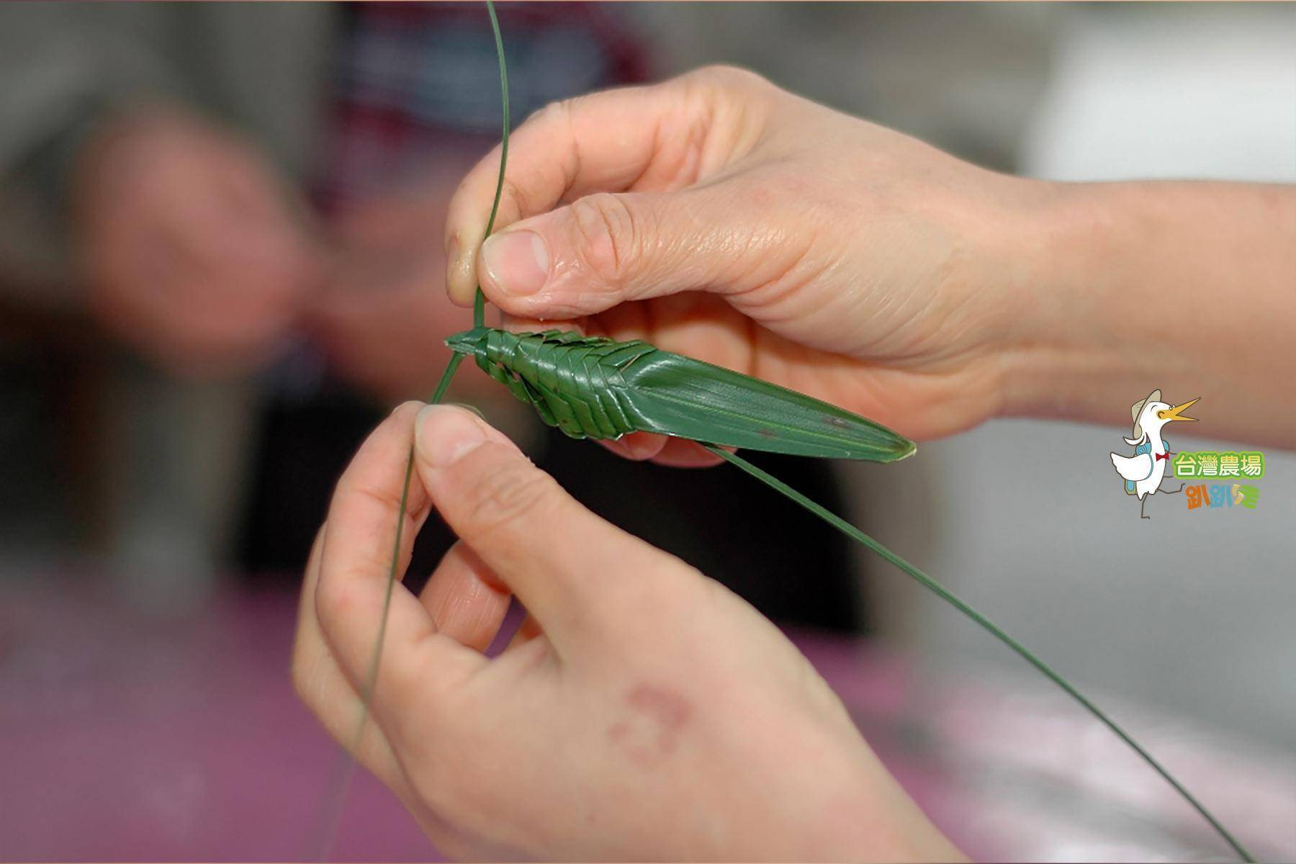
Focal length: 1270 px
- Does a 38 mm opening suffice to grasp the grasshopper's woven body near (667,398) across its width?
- Yep
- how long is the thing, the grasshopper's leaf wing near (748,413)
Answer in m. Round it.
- 0.06 m
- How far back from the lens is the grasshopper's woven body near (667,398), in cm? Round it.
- 26 cm
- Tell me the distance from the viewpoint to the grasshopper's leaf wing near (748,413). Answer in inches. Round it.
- 10 in
